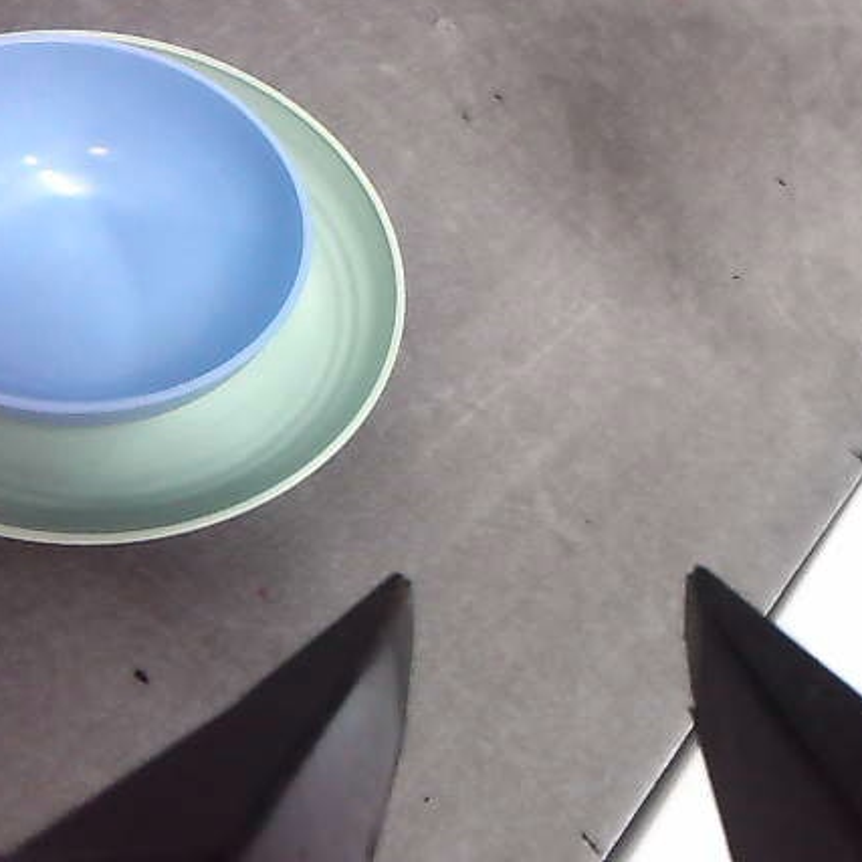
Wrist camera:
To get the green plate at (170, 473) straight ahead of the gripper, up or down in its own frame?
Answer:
Down.
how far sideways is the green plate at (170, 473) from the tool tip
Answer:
Left: 12.0 centimetres.
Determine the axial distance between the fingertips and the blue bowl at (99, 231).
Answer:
About 20.4 centimetres.
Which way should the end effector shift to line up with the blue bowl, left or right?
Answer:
Left.
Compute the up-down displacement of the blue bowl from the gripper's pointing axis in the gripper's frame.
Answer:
Up: 0.9 centimetres.
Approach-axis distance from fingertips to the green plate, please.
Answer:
About 15.3 centimetres.
